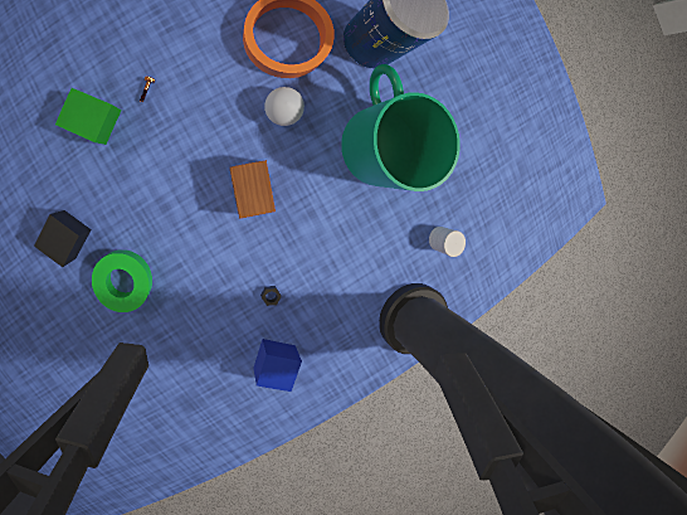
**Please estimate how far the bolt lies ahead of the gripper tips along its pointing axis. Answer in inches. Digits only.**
11.7

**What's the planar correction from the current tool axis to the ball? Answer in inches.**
left by 0.5, then up by 2.7

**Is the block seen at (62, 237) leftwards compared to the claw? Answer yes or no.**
yes

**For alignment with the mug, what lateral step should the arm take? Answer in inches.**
right by 4.7

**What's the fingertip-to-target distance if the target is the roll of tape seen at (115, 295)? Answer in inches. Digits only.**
13.2

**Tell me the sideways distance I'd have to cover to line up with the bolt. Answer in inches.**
left by 6.1

